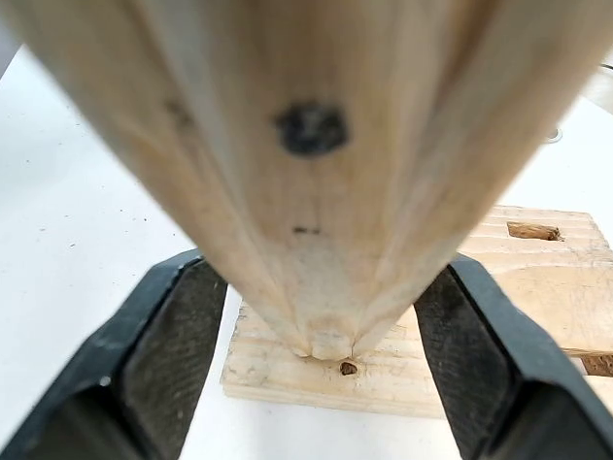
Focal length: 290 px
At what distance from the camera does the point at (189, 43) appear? 0.035m.
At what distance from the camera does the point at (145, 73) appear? 0.037m.
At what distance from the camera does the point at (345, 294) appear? 0.064m.
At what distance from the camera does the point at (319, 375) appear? 0.116m.
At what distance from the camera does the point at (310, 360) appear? 0.119m.
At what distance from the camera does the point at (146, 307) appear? 0.061m.
